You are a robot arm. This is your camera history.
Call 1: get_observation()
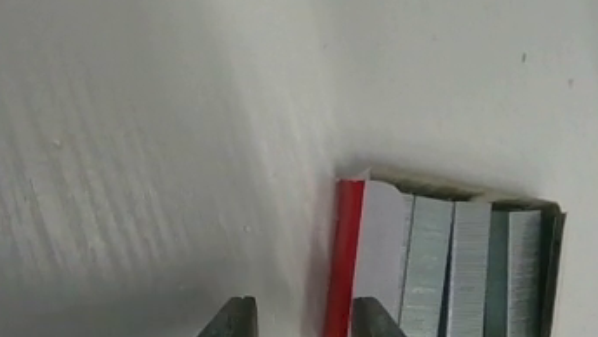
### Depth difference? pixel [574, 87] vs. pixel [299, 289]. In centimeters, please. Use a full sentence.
The depth gap between pixel [299, 289] and the farther pixel [574, 87] is 5.1 cm.

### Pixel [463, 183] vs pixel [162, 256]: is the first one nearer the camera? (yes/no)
no

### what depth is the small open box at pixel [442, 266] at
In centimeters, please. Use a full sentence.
The camera sees the small open box at pixel [442, 266] at a depth of 17.6 cm.

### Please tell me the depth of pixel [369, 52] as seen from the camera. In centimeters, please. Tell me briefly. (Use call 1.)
Pixel [369, 52] lies at roughly 17.3 cm from the camera.

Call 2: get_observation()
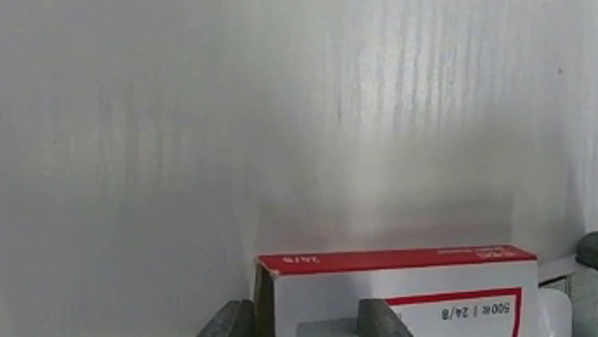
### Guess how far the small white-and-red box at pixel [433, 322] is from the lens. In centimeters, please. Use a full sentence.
The distance between the lens and the small white-and-red box at pixel [433, 322] is 15.9 cm.

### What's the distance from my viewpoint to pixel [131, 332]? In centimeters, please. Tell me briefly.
Pixel [131, 332] appears at a camera distance of 14.0 cm.

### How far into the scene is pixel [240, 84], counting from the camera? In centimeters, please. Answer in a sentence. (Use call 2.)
The distance between the camera and pixel [240, 84] comes out to 14.4 cm.

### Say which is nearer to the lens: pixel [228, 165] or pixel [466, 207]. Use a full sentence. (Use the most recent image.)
For pixel [228, 165] versus pixel [466, 207], closer to the camera is pixel [228, 165].

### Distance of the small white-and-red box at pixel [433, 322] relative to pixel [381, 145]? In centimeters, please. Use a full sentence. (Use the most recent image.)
Measured point to point, pixel [381, 145] and the small white-and-red box at pixel [433, 322] are 4.0 cm apart.

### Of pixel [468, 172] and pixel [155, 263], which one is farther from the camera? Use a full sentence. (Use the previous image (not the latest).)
Comparing how far pixel [155, 263] and pixel [468, 172] are from the camera, the farther is pixel [468, 172].

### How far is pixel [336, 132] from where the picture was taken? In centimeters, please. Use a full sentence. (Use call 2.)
From where the picture was taken, pixel [336, 132] is about 15.5 cm away.

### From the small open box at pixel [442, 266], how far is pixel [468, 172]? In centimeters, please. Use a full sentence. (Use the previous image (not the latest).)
As the crow flies, the small open box at pixel [442, 266] to pixel [468, 172] is 2.8 cm.

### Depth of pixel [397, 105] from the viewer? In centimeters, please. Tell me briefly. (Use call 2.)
Looking through the camera, pixel [397, 105] is about 16.2 cm away.

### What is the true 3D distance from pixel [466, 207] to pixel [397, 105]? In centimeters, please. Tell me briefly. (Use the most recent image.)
Pixel [466, 207] and pixel [397, 105] are 3.2 cm apart.

